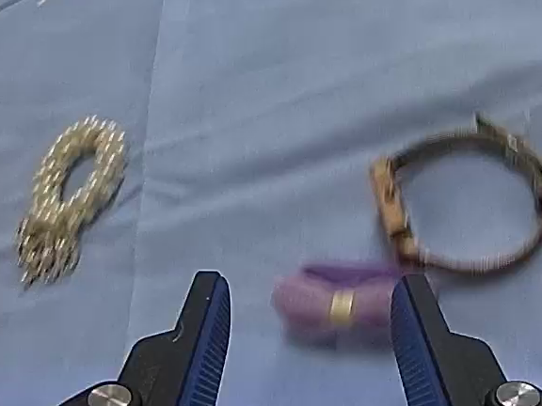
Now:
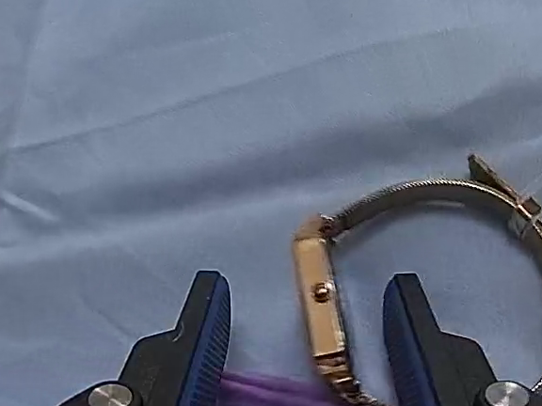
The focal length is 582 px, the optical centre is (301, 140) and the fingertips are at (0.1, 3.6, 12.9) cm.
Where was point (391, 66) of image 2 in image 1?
[421, 68]
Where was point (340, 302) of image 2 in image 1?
[400, 214]
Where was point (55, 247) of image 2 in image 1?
[191, 211]
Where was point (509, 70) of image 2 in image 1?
[501, 63]
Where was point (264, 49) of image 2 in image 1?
[332, 65]
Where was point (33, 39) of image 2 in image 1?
[151, 72]
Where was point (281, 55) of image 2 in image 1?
[345, 68]
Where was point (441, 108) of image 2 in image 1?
[457, 90]
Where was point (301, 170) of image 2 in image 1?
[366, 138]
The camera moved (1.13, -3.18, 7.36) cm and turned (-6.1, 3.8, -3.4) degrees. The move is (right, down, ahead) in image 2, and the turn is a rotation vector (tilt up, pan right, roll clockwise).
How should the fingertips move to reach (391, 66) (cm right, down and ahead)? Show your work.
Match in image 1: (421, 68)
Lens distortion: small
Corrected for the turn = (421, 68) rotated by (6.1, -3.8, 3.4) degrees = (389, 11)
Disparity in y = 11 - 66 = -55 px
Pixels from centre = 11 - 140 = -129 px
Depth = (focal length * move down - pixels from centre * move ahead) / disparity = (582 * (-3.18) - (-129) * 7.36) / (-55) = (-1850.76 - (-949.44)) / (-55) = -901.32 / (-55) = 16.4 cm
Right of the camera = (x - centre x) * depth / focal length = (391 - 301) * 16.4 / 582 = 2.5 cm
Down from the camera = (y - centre y) * depth / focal length = (66 - 140) * 16.4 / 582 = -2.1 cm
From the fingertips = (right, down, depth) - fingertips = (2.5, -2.1, 16.4) - (0.1, 3.6, 12.9) = (2.4, -5.7, 3.5) cm
Between the fingers? no
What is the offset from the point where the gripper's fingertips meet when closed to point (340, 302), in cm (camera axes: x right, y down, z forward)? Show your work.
Match in image 1: (400, 214)
Lens distortion: small
Corrected for the turn = (400, 214) rotated by (6.1, -3.8, 3.4) degrees = (357, 156)
Disparity in y = 156 - 302 = -146 px
Pixels from centre = 156 - 140 = 16 px
Depth = (focal length * move down - pixels from centre * move ahead) / disparity = (582 * (-3.18) - 16 * 7.36) / (-146) = (-1850.76 - 117.76) / (-146) = -1968.52 / (-146) = 13.5 cm
Right of the camera = (x - centre x) * depth / focal length = (340 - 301) * 13.5 / 582 = 0.9 cm
Down from the camera = (y - centre y) * depth / focal length = (302 - 140) * 13.5 / 582 = 3.8 cm
From the fingertips = (right, down, depth) - fingertips = (0.9, 3.8, 13.5) - (0.1, 3.6, 12.9) = (0.8, 0.2, 0.6) cm
Between the fingers? maybe
